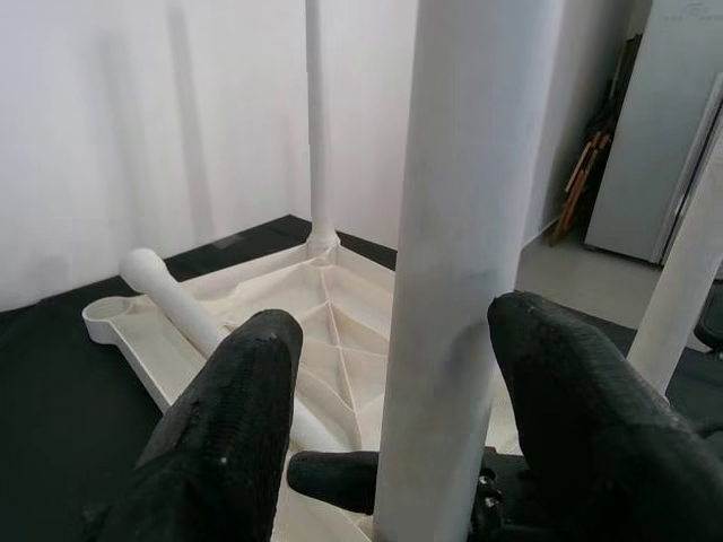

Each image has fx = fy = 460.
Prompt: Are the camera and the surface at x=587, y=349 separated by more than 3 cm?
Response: yes

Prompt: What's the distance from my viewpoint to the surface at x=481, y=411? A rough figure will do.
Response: 11 cm

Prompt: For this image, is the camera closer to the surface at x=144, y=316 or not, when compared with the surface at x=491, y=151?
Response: no

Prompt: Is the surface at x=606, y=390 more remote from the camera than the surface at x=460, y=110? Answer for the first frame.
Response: no

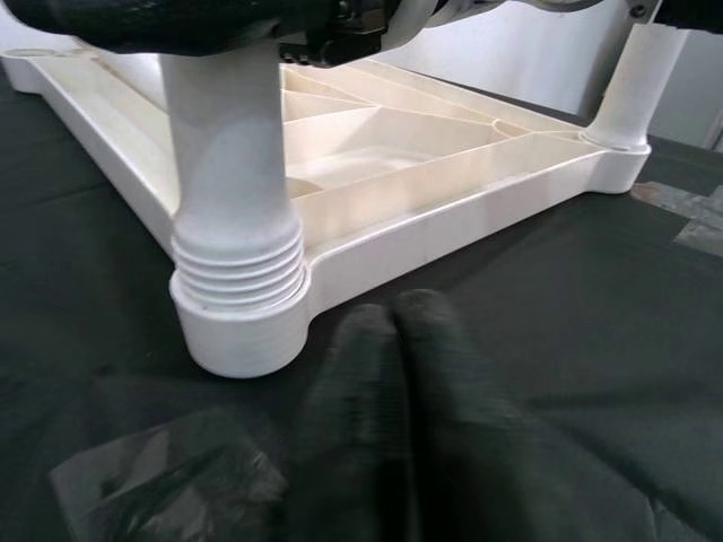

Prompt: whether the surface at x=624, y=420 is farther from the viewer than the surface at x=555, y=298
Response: no

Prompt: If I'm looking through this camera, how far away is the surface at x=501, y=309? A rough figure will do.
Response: 25 cm

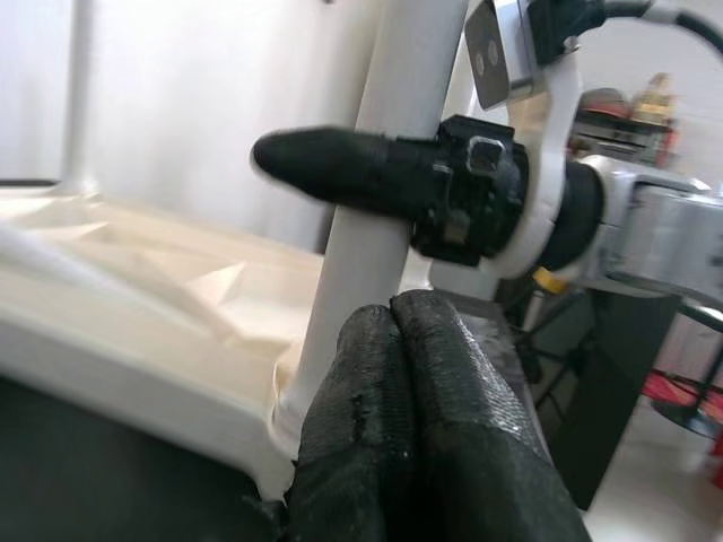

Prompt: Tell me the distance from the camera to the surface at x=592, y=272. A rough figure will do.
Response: 22 cm

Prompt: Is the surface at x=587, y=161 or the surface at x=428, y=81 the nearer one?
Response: the surface at x=428, y=81

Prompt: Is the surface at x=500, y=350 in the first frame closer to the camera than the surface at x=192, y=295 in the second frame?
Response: yes

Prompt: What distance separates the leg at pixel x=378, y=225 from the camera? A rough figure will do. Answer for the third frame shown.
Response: 20 cm

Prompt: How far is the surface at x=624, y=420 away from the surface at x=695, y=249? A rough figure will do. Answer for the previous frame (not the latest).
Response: 21 cm

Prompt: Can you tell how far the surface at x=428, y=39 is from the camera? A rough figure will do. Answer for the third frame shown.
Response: 18 cm

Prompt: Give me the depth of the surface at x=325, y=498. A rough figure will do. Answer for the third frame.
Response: 6 cm

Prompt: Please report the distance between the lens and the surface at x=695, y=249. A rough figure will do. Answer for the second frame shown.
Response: 34 cm

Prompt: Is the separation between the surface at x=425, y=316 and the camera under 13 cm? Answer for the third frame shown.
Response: yes

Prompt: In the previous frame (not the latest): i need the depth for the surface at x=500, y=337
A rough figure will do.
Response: 23 cm

